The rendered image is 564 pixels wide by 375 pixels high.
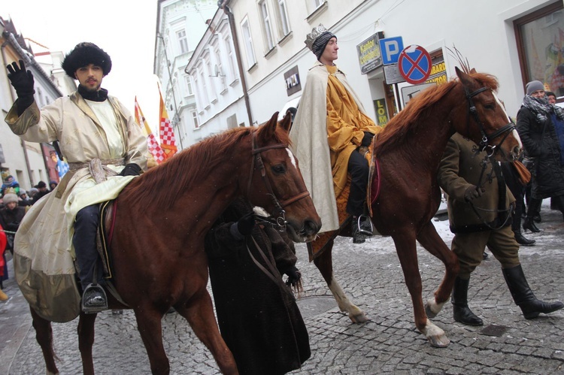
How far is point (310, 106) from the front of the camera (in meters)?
4.41

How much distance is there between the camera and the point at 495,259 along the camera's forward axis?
239 inches

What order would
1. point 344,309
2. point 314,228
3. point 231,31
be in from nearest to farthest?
point 314,228 → point 344,309 → point 231,31

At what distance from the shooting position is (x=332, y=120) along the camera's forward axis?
4297 millimetres

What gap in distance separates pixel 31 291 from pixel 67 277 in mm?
531

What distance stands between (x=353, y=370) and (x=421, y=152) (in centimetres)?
171

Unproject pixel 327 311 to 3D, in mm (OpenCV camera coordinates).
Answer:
(451, 1231, 5125)

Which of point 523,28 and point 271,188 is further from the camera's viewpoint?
point 523,28

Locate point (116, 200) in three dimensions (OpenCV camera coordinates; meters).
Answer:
(-1.07, 0.08, 3.32)

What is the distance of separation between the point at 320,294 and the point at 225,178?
124 inches

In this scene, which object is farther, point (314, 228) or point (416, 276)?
point (416, 276)

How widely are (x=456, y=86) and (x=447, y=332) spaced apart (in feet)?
6.25

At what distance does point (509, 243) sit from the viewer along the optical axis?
4031 millimetres

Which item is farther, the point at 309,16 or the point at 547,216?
the point at 309,16

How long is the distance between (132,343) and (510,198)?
150 inches

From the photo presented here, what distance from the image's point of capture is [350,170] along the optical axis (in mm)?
4191

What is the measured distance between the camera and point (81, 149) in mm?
3742

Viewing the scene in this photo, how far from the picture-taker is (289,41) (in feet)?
59.3

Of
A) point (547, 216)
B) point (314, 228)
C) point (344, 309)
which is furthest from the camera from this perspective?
point (547, 216)

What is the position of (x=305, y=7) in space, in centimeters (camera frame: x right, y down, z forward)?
(74, -562, 1608)

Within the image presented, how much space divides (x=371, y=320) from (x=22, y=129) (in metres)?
3.18

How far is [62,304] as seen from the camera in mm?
3432

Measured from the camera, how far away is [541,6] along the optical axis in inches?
330
